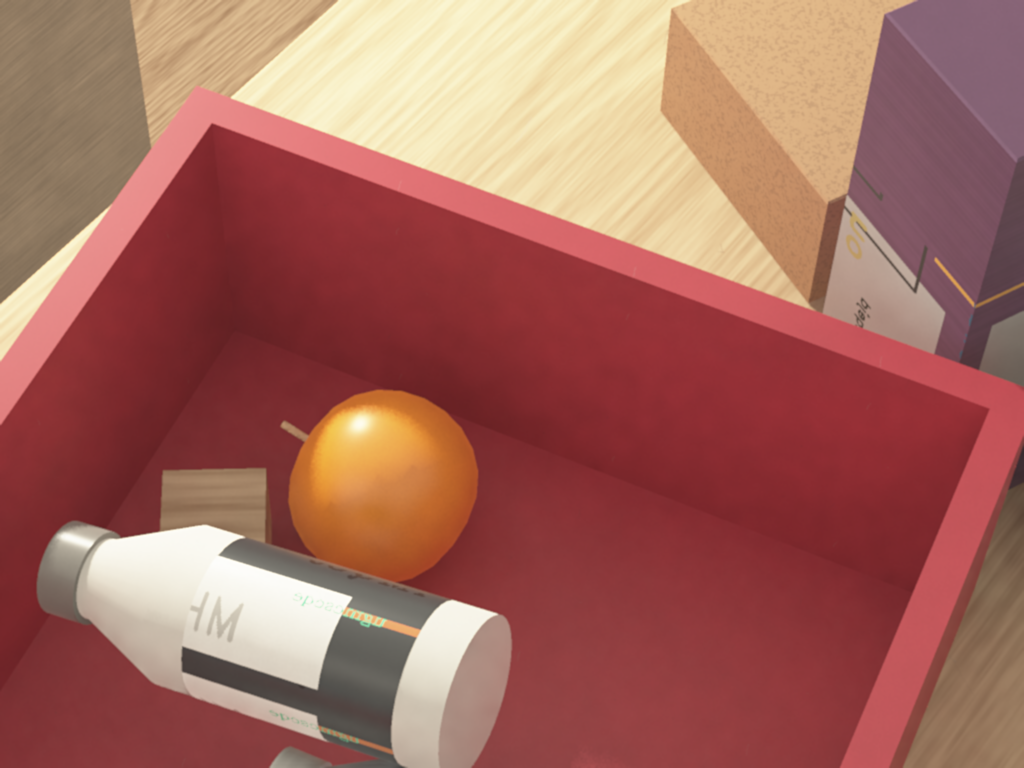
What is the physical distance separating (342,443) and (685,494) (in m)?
0.134

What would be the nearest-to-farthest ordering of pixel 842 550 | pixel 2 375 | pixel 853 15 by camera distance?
pixel 2 375
pixel 842 550
pixel 853 15

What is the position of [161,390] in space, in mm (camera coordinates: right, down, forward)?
(-124, 2, 891)

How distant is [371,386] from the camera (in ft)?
3.042

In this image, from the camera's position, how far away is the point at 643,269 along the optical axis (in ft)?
2.668

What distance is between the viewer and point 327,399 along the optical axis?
3.029 feet

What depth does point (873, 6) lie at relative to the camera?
38.03 inches

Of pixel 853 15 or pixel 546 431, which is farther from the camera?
pixel 853 15

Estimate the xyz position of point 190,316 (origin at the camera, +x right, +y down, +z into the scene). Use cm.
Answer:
(-11.4, -2.4, 89.2)

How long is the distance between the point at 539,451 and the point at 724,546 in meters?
0.076

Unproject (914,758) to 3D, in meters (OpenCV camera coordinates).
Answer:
(0.136, 0.126, 0.847)

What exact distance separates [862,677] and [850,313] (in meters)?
0.125

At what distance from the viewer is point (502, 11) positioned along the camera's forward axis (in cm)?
104.3

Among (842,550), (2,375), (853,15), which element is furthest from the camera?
(853,15)

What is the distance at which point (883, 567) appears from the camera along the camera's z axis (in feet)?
2.877

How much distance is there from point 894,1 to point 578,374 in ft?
0.708

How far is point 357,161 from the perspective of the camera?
0.837 m

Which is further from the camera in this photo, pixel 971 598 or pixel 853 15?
pixel 853 15

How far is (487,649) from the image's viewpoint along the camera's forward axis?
0.738 metres

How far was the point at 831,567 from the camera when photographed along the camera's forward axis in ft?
2.908

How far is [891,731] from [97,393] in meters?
0.290

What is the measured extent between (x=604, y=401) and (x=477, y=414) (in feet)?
0.200
